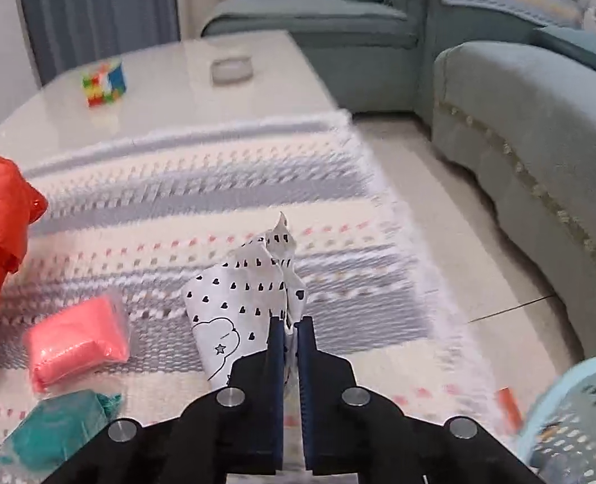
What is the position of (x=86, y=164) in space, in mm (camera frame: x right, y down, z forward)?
(-235, -87, 329)

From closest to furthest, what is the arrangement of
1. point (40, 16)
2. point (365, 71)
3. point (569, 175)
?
point (569, 175) < point (365, 71) < point (40, 16)

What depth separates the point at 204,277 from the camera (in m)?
0.16

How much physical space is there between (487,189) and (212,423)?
941 millimetres

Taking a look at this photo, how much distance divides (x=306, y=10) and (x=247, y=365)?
1129 millimetres

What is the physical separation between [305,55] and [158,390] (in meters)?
1.08

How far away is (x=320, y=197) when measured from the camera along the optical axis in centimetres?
26.2

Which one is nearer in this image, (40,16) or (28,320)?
(28,320)

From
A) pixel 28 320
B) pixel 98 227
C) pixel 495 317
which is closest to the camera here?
pixel 28 320

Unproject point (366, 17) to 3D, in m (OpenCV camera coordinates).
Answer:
(0.221, -0.720, 0.930)

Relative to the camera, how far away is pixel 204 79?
0.52m

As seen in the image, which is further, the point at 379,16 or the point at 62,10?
the point at 62,10

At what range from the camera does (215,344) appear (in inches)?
5.66

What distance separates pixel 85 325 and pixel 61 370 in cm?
2.8

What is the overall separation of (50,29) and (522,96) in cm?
239.9

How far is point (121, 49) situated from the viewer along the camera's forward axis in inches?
67.51

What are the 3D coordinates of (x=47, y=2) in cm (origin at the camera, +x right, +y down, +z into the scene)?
(-151.2, -147.0, 130.2)

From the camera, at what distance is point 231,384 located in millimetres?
84

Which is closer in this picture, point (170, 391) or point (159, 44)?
point (170, 391)

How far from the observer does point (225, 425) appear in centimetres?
7.0

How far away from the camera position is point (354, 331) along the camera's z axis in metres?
0.18

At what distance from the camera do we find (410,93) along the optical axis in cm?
114.3

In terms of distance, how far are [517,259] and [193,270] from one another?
79.1 centimetres
